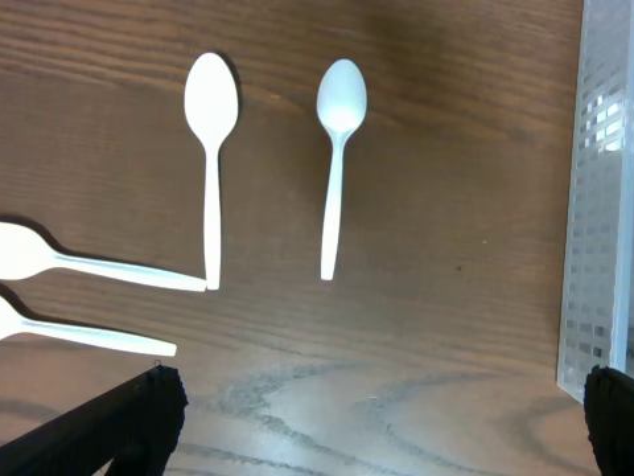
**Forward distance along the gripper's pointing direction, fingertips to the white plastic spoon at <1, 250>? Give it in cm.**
19 cm

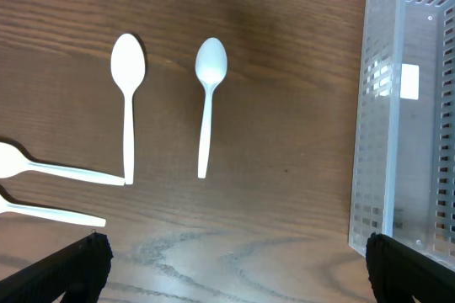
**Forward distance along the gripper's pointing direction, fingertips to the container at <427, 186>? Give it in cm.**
22 cm

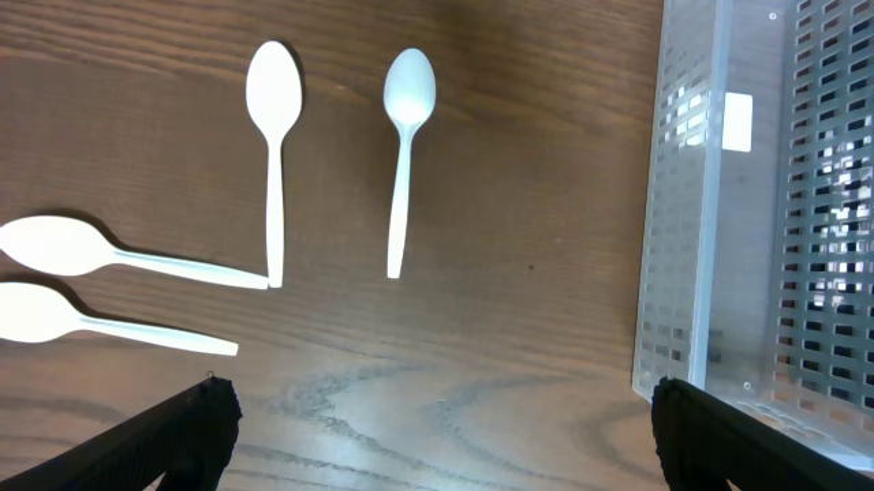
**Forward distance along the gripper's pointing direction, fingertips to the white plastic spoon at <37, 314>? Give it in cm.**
17 cm

